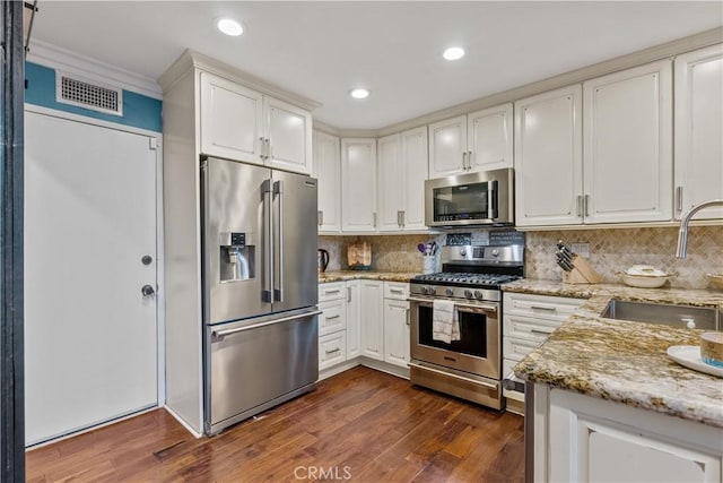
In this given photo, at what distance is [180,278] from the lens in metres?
2.39

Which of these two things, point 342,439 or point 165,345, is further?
point 165,345

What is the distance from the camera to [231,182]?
7.46 feet

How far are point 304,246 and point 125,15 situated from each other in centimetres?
171

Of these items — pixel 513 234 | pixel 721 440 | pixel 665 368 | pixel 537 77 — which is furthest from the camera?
pixel 513 234

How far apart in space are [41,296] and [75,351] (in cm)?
40

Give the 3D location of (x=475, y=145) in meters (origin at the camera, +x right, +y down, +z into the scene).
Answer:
(0.97, -0.82, 2.95)

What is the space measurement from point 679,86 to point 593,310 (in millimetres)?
1646

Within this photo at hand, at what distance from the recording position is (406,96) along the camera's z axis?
2852mm

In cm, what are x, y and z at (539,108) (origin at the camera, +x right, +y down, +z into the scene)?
(135, -101, 262)

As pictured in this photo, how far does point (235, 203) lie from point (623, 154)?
2585 mm

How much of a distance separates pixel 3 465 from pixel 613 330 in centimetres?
161

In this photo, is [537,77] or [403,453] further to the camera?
[537,77]

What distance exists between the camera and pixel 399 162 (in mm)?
3490

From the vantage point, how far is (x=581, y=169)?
96.3 inches

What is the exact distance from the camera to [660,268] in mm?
2400

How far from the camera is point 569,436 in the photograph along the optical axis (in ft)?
2.57

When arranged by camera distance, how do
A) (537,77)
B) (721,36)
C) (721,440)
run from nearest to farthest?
(721,440), (721,36), (537,77)

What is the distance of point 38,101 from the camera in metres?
2.09

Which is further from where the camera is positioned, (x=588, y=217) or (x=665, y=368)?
(x=588, y=217)

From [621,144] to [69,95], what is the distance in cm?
358

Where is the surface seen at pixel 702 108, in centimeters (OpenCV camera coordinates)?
(200, -78, 204)

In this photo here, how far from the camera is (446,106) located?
3061mm
